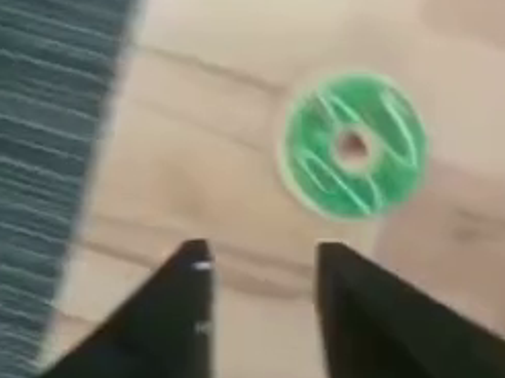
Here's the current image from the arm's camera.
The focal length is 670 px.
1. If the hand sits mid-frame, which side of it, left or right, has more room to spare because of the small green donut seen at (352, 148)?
left
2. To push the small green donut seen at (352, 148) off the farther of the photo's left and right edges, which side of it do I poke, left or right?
right
